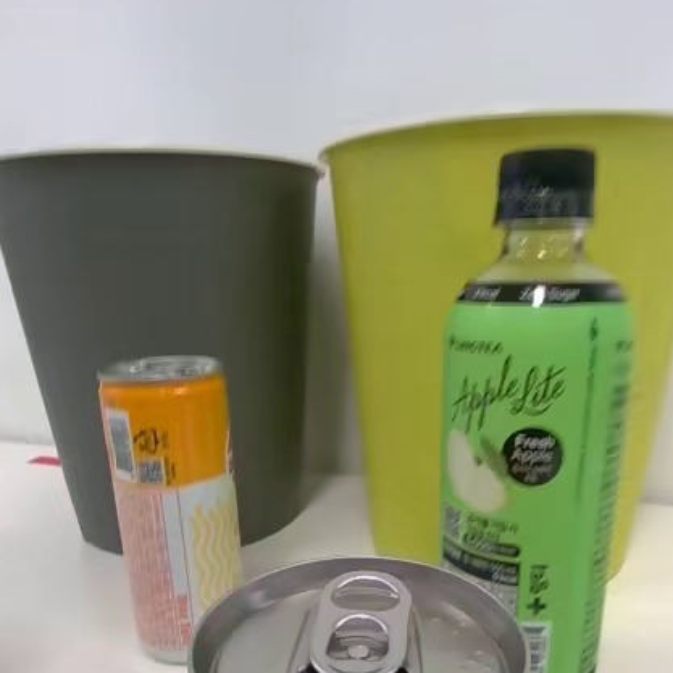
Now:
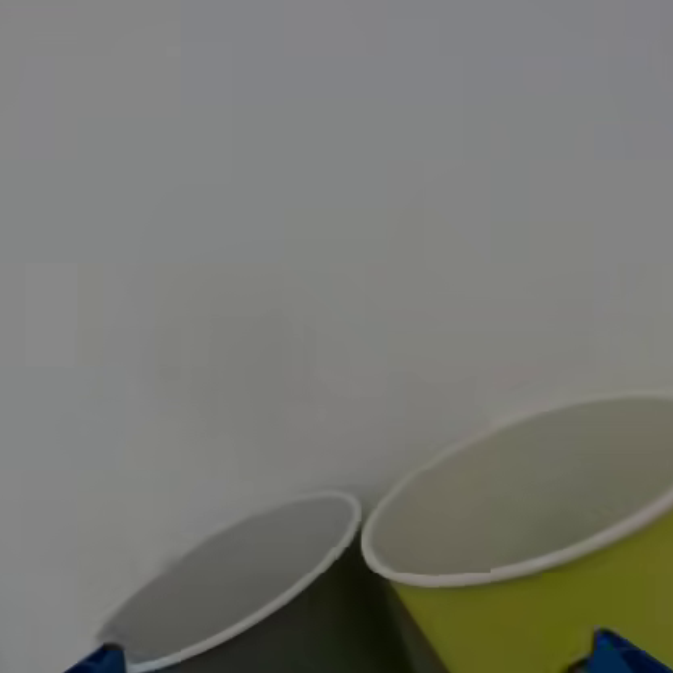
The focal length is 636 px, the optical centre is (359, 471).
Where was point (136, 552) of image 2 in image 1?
hidden
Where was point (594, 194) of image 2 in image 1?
out of view
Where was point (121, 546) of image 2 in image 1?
hidden
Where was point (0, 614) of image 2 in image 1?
out of view
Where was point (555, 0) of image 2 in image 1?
out of view
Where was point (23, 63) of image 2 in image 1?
out of view
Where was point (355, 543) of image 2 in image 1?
[308, 173]
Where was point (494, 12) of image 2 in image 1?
out of view
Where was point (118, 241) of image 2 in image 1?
out of view
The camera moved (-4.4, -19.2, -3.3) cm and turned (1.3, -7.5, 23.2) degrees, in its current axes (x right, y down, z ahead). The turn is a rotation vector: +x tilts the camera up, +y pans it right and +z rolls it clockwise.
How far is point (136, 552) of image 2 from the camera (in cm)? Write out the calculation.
Match in image 1: hidden, so can't triangulate
Depth ≈ 59.8 cm
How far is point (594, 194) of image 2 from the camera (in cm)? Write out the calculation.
Match in image 1: out of view, so can't triangulate
Depth ≈ 36.9 cm
